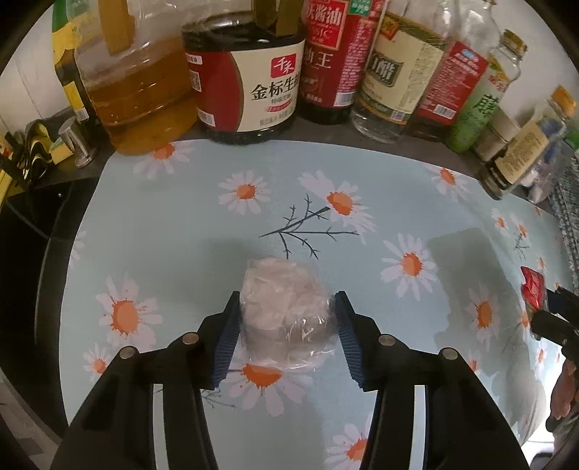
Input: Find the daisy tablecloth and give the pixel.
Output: <181, 224>
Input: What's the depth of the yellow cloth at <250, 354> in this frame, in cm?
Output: I can't answer that: there isn't a yellow cloth in the photo.
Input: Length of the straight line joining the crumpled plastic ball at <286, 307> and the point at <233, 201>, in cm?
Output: about 10.5cm
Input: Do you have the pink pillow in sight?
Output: no
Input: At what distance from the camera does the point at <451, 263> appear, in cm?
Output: about 16.2cm
